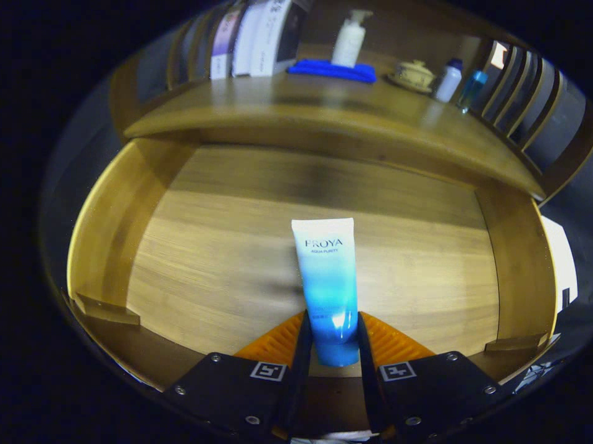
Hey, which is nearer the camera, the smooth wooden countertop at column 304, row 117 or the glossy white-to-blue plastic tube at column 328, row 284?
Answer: the glossy white-to-blue plastic tube
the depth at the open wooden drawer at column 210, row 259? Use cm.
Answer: 19.2 cm
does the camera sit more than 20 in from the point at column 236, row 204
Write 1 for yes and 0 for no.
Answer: 0
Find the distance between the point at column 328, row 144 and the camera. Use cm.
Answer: 24.8 cm
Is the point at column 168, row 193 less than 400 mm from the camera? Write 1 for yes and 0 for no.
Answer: 1
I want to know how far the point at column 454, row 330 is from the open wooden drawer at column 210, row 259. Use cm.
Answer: 27.7 cm
